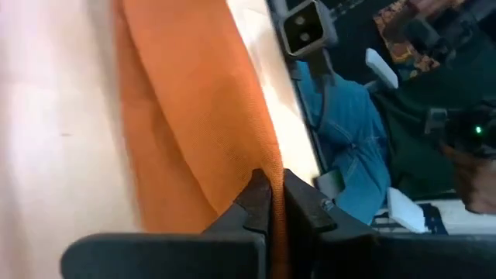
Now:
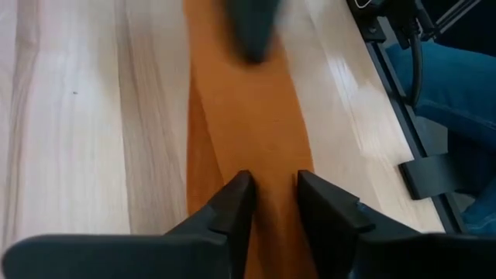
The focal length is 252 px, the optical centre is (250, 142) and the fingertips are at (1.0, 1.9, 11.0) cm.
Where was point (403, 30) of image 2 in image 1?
[317, 79]
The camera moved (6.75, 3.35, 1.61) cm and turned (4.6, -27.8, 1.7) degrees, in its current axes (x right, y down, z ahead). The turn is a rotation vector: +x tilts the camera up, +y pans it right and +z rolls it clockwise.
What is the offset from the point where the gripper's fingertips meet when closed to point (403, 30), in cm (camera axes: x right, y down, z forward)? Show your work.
Same point in image 1: (317, 79)
Lens distortion: small
Corrected for the turn = (317, 79) rotated by (-4.6, 27.8, -1.7) degrees = (476, 80)
Shift in x = 476 - 403 = 73 px
Pixels from centre = 476 - 250 = 226 px
Depth = (focal length * move right - pixels from centre * move ahead) / shift = (252 * 6.75 - 226 * 1.61) / 73 = (1701 - 363.86) / 73 = 1337.14 / 73 = 18.3 cm
Right of the camera ~ 11.3 cm
Down from the camera ~ -8.3 cm
From the fingertips = (right, down, depth) - fingertips = (11.3, -8.3, 18.3) - (1.0, 1.9, 11.0) = (10.3, -10.2, 7.3) cm
Between the fingers? no
